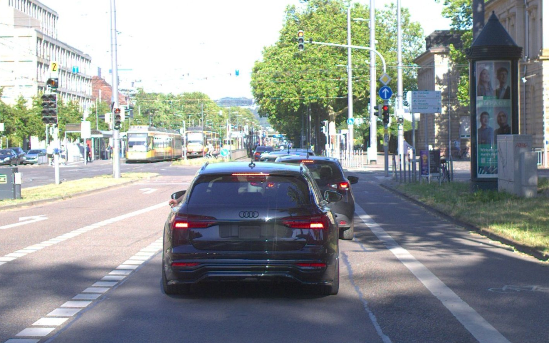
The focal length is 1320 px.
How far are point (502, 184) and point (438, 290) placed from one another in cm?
2406

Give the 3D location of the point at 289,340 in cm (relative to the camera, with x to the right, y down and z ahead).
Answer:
(12, 137, 1076)

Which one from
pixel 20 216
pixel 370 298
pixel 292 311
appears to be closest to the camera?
pixel 292 311

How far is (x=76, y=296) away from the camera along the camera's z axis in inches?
554

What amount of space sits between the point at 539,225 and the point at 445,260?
18.4ft

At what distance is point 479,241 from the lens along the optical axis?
22906 mm

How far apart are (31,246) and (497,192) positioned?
674 inches

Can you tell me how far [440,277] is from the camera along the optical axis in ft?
53.5

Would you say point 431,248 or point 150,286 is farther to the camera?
point 431,248

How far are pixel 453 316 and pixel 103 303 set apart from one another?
141 inches

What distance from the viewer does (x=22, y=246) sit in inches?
804

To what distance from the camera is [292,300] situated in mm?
13641

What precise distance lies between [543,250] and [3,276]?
26.4ft

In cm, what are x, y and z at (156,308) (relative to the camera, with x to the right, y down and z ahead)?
(-117, 135, 1313)

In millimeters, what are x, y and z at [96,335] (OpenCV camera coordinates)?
(-1484, 1361, 11038)

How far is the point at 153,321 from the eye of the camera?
40.0 feet

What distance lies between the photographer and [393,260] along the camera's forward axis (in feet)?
62.7

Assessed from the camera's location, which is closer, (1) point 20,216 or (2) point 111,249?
(2) point 111,249

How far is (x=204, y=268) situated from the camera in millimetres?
13383

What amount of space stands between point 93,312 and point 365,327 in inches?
109

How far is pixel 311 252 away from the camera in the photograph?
1335 centimetres

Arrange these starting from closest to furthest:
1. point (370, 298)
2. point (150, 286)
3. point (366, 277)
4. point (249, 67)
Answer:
point (370, 298), point (150, 286), point (366, 277), point (249, 67)

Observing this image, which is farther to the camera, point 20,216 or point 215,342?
point 20,216
